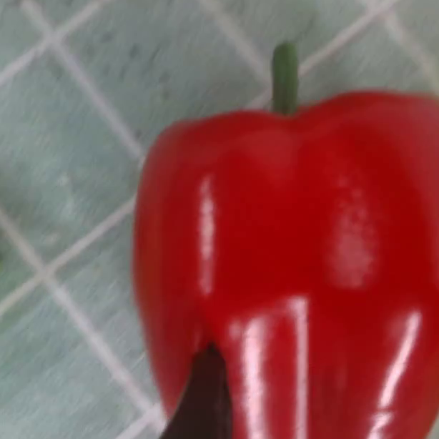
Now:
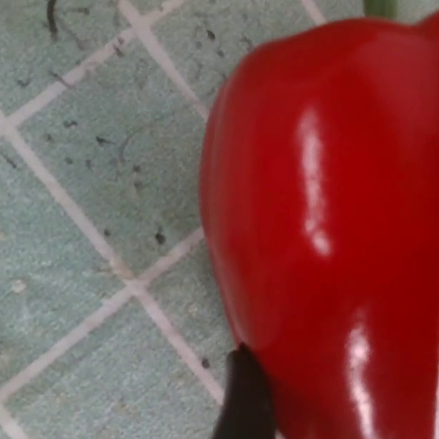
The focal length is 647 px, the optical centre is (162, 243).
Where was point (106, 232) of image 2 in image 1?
[137, 133]
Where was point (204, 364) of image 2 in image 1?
hidden
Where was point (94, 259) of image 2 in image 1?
[126, 158]
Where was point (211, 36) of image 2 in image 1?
out of view
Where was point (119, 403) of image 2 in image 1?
hidden
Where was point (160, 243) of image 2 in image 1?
hidden
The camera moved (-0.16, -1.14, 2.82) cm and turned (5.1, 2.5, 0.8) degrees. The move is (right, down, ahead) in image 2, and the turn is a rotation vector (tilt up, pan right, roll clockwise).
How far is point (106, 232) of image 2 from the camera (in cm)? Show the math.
Same point in image 1: (137, 133)
Lens distortion: small
Without the rotation = (137, 133) rotated by (-5.1, -2.5, -0.8) degrees = (108, 192)
Shift in y = 192 - 232 = -40 px
Pixels from centre = 192 - 243 = -51 px
Depth = (focal length × move down - pixels from centre × move ahead) / shift = (647 × (-1.14) - (-51) × 2.82) / (-40) = (-737.58 - (-143.82)) / (-40) = -593.76 / (-40) = 14.8 cm
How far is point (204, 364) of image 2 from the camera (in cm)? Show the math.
Same point in image 1: hidden, so can't triangulate
Depth ≈ 15.2 cm
